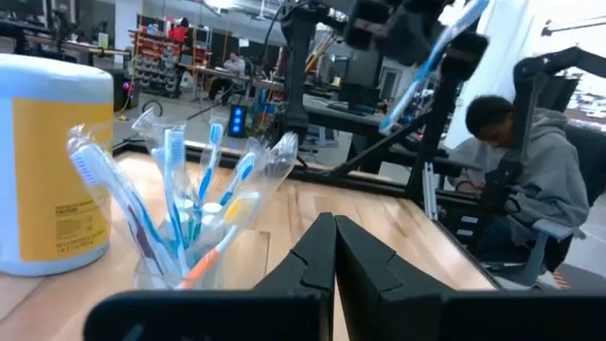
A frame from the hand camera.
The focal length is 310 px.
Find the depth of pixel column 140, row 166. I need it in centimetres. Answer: In this image, the depth of pixel column 140, row 166 is roughly 50.6 centimetres.
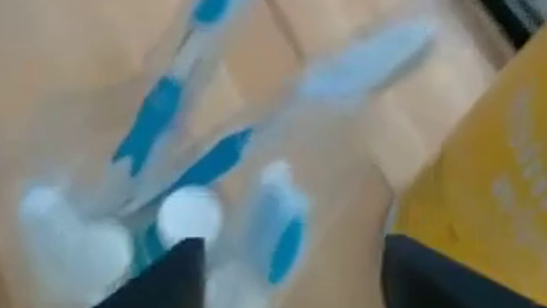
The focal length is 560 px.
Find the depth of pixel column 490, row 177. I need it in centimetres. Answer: In this image, the depth of pixel column 490, row 177 is roughly 19.4 centimetres.
